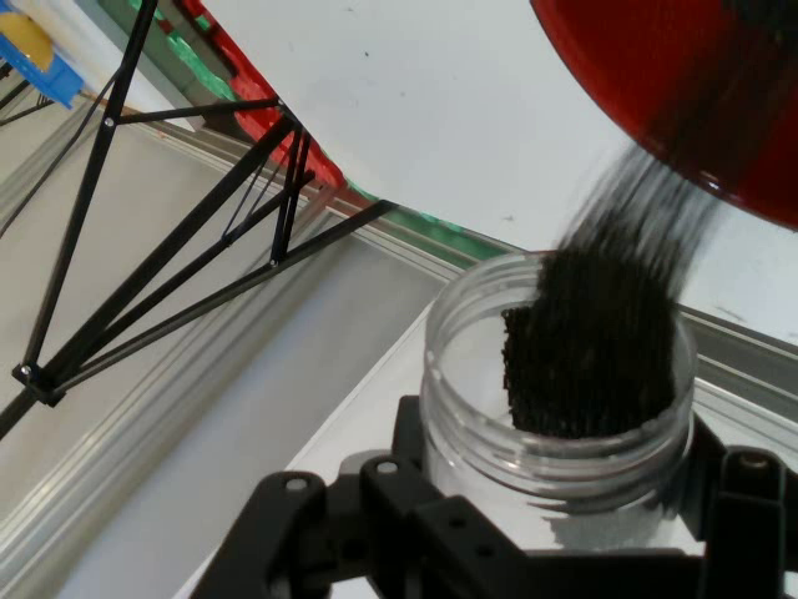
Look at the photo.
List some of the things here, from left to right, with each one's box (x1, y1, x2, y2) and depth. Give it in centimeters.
1. black metal stand: [0, 0, 393, 439], 86.4 cm
2. blue and yellow object: [0, 0, 84, 107], 166.3 cm
3. green plastic object: [128, 0, 238, 101], 114.9 cm
4. red plastic object: [182, 0, 345, 187], 100.1 cm
5. green plastic object: [347, 178, 506, 263], 89.4 cm
6. red plastic object: [531, 0, 798, 228], 24.2 cm

